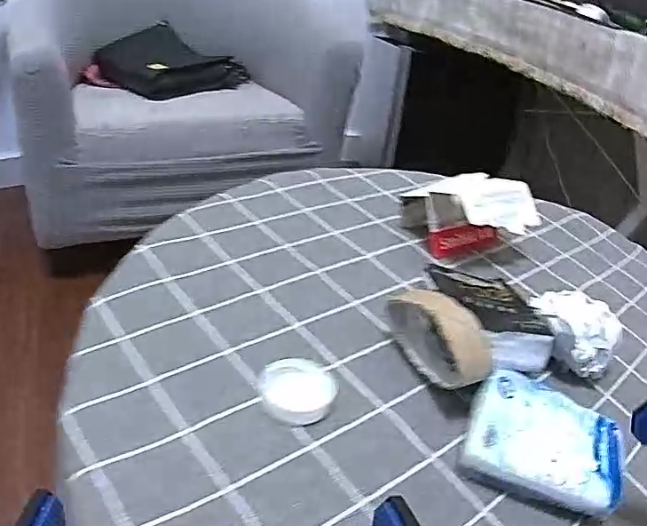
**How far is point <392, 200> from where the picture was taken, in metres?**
0.423 metres

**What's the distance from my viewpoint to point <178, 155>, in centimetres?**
103.2 centimetres

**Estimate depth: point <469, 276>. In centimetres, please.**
28.4 centimetres

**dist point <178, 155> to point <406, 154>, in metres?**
0.847 metres

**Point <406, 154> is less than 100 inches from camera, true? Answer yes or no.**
yes

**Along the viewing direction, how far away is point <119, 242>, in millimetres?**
1257 millimetres

